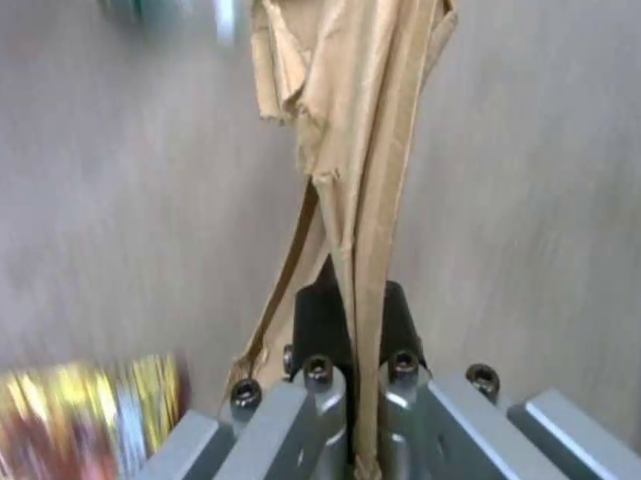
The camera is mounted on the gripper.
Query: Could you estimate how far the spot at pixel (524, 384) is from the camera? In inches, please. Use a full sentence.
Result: From the viewpoint of this photo, the spot at pixel (524, 384) is 11.5in away.
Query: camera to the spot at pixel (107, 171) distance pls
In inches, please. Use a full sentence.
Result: The distance from the camera to the spot at pixel (107, 171) is 13.9in.
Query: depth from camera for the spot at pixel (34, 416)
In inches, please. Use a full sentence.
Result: The spot at pixel (34, 416) appears at a camera distance of 10.8in.
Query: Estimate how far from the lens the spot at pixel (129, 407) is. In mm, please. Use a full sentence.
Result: In camera coordinates, the spot at pixel (129, 407) has a depth of 277mm.
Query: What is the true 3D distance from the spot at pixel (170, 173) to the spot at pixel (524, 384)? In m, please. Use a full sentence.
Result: Between the spot at pixel (170, 173) and the spot at pixel (524, 384), the distance is 0.329m.
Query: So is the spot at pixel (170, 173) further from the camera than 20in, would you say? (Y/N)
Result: N.
